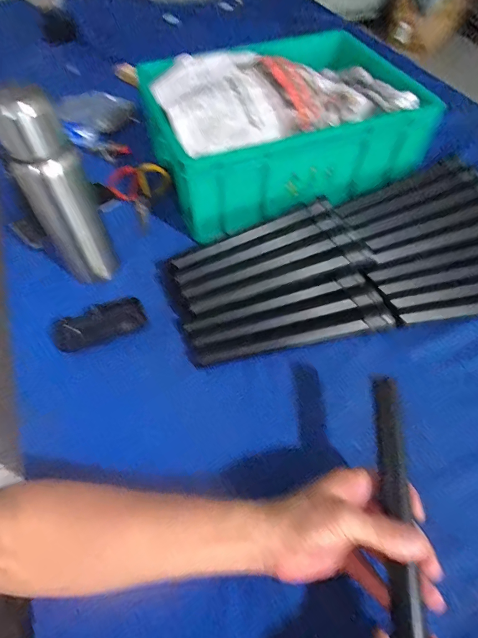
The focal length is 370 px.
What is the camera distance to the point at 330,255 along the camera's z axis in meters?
0.498

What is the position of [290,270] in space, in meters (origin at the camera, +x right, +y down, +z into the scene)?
(0.068, -0.065, 0.496)

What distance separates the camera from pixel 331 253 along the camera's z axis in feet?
1.641

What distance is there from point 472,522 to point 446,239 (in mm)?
358

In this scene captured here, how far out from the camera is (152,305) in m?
0.486

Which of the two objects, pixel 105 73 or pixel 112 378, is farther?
pixel 105 73

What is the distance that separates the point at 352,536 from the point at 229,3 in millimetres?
1434

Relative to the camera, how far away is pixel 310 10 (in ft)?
4.039

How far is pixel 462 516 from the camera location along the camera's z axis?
1.177 feet

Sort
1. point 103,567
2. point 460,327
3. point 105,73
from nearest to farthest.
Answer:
point 103,567 < point 460,327 < point 105,73

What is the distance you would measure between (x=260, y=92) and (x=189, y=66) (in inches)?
5.57

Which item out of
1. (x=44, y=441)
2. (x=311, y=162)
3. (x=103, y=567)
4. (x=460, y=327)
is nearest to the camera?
(x=103, y=567)

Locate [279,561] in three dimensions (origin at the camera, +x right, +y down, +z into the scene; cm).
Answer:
(3.3, 19.6, 30.1)

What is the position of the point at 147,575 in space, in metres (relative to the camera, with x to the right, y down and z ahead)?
(-0.078, 0.218, 0.317)

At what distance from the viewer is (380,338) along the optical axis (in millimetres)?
466

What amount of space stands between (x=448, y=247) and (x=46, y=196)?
52.8cm

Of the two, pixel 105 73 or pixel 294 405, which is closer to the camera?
pixel 294 405

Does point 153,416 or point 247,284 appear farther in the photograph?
point 247,284

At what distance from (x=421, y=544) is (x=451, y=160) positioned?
0.572m

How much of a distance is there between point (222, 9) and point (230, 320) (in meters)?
1.173

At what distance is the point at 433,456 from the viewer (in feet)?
1.291

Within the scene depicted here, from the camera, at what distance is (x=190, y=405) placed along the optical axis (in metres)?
0.437

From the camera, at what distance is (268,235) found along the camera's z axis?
53.4 centimetres
